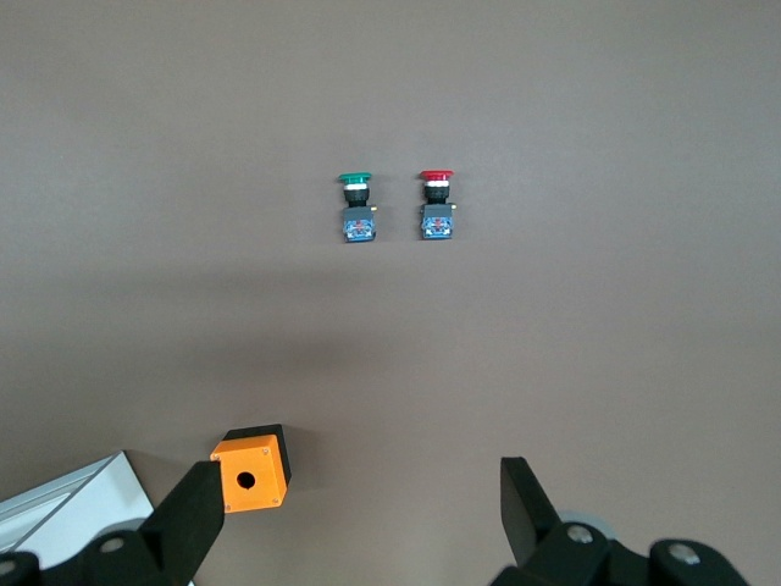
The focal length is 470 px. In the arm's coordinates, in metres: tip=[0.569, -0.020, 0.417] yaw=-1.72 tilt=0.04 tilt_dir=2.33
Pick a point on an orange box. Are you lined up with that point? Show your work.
Orange box: at (250, 454)
Going straight down, the gripper lands at: (388, 293)
Error right in the image ~ -0.166 m
Error up in the image ~ -0.184 m
Image right, in the arm's axes = (cos(yaw), sin(yaw)) = (cos(-1.72), sin(-1.72)) = (-0.149, -0.989)
Image up, in the arm's axes = (-sin(yaw), cos(yaw)) = (0.989, -0.149)
Move = error right * image right + error up * image up = -0.166 * (-0.149, -0.989) + (-0.184) * (0.989, -0.149) = (-0.157, 0.192) m
Goal = tip + move = (0.569, -0.020) + (-0.157, 0.192) = (0.412, 0.172) m
Length of the move = sqrt((-0.157)**2 + 0.192**2) = 0.248 m
Lined up (within 0.02 m)? 0.248 >= 0.02, so no
